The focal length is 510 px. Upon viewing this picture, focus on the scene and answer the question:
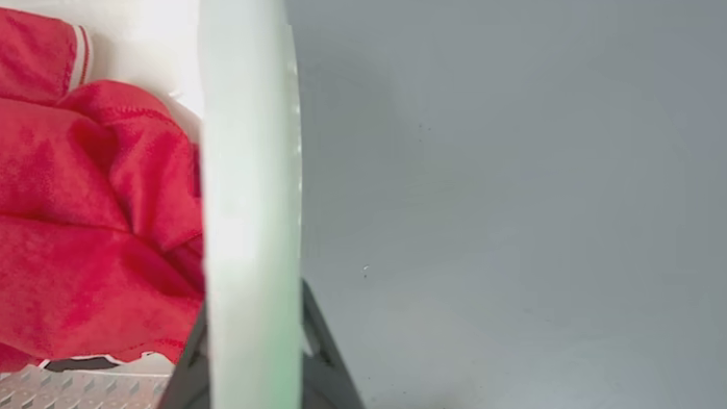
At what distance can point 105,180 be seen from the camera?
7.65 inches

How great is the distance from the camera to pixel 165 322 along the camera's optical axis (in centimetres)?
18.5

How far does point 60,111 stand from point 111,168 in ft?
0.098

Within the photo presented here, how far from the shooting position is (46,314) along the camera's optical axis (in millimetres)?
171

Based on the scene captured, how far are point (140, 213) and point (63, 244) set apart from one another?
3.2 cm

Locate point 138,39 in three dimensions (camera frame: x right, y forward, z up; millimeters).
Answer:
(-107, 237, 80)

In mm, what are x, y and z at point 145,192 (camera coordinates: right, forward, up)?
(-88, 197, 6)

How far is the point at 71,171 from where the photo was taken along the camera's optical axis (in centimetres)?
18.5

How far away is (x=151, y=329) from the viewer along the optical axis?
18.6cm

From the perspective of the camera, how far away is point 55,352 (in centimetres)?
17.5

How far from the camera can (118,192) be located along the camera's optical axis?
0.644ft

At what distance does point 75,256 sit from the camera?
17.7cm

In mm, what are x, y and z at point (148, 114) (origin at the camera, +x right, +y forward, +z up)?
(-92, 213, 40)

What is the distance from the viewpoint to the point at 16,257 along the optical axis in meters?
0.170
